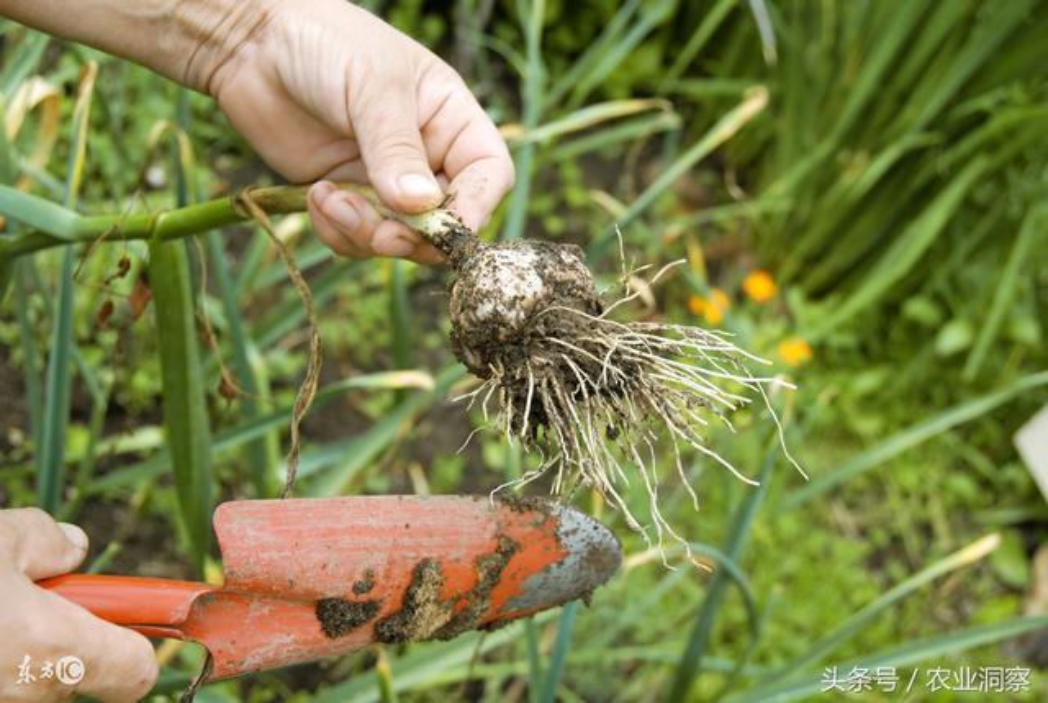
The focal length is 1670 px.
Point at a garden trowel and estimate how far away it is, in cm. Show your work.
Pixel: (359, 576)
Endpoints: (45, 585), (614, 546)
Apparent span = √((614 − 45)² + (585 − 546)²) = 570 px
Actual span ≈ 22.1 cm
Depth = focal length × actual span / apparent span = 1670 × 22.1 / 570 = 64.7 cm
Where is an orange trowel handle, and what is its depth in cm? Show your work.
Pixel: (131, 600)
Endpoints: (36, 584), (215, 590)
Apparent span = √((215 − 36)² + (590 − 584)²) = 179 px
Actual span ≈ 6.5 cm
Depth = focal length × actual span / apparent span = 1670 × 6.5 / 179 = 60.6 cm
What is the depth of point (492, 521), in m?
0.67
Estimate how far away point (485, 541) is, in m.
0.67
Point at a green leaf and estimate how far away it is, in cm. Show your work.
Pixel: (182, 379)
Endpoints: (176, 133), (198, 572)
Apparent span = √((198 − 176)² + (572 − 133)²) = 440 px
Actual span ≈ 19.2 cm
Depth = focal length × actual span / apparent span = 1670 × 19.2 / 440 = 72.9 cm
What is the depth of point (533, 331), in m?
0.68
